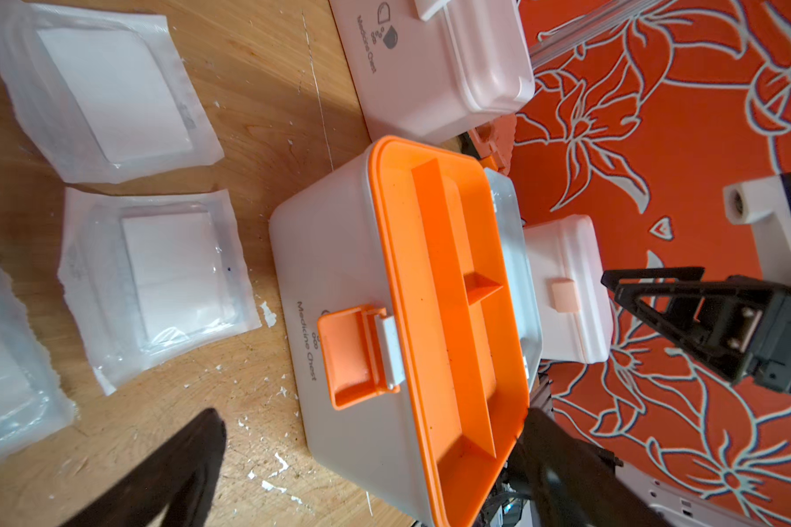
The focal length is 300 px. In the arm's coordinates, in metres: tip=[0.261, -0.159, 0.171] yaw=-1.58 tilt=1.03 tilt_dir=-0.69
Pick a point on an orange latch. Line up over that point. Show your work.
Orange latch: pixel (350, 345)
Going straight down, the gripper lands at: (208, 379)
Offset right in the image ≈ 0.036 m
Offset up in the image ≈ 0.021 m
Image right, in the arm's axes = (cos(yaw), sin(yaw)) = (cos(-1.58), sin(-1.58)) = (-0.009, -1.000)
Image up, in the arm's axes = (-sin(yaw), cos(yaw)) = (1.000, -0.009)
Move = offset right × image right + offset up × image up = 0.036 × (-0.009, -1.000) + 0.021 × (1.000, -0.009) = (0.021, -0.036) m
Goal = tip + move = (0.261, -0.159) + (0.021, -0.036) = (0.282, -0.195) m
Distance to move = √(0.021² + (-0.036)²) = 0.042 m
Lined up to begin with (within 0.02 m)? 0.042 ≥ 0.02, so no
